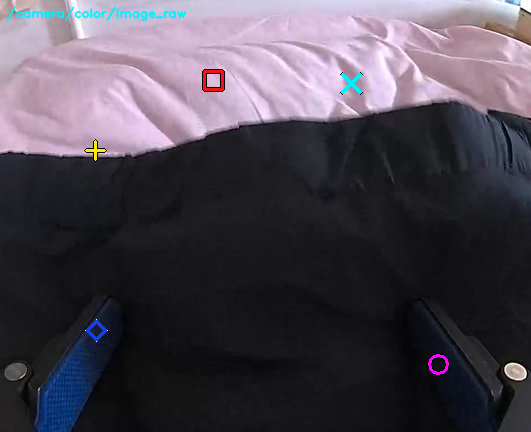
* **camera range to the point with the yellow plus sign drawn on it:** 9 inches
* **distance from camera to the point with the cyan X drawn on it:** 13 inches
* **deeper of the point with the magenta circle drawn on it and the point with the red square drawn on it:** the point with the red square drawn on it
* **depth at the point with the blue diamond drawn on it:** 3 inches
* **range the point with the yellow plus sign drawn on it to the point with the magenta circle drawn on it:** 10 inches
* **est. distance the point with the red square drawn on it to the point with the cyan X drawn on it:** 6 inches
